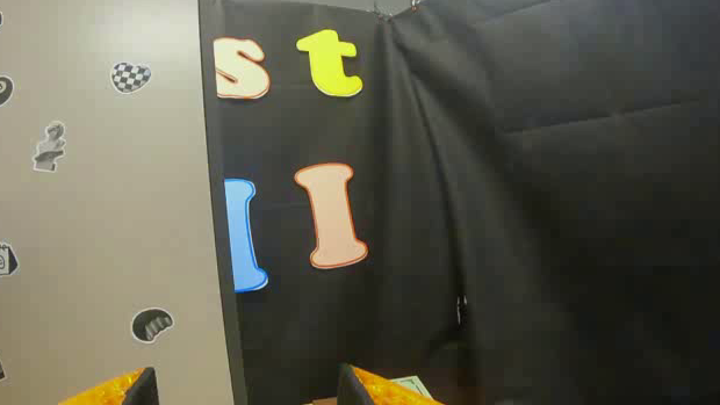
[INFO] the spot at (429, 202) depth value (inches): 42.2
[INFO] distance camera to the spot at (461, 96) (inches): 39.9
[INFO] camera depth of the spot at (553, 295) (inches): 33.4
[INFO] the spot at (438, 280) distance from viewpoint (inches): 41.6
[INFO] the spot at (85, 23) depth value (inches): 12.2
